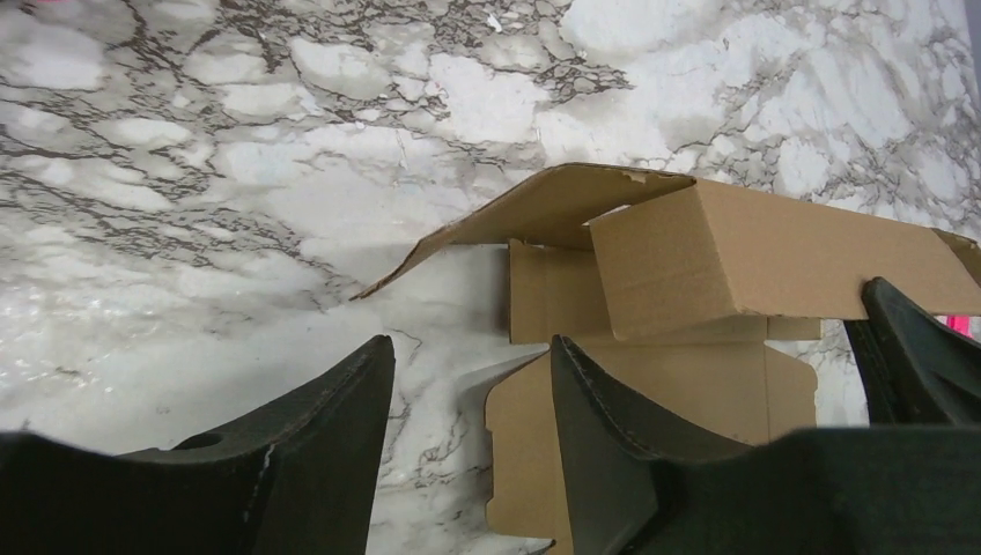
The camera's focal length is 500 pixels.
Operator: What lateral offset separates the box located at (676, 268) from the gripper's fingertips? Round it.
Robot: Right: 3 inches
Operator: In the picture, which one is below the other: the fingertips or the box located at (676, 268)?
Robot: The fingertips
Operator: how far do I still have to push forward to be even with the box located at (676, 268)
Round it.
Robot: 1 inch
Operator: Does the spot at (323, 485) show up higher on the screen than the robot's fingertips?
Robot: No
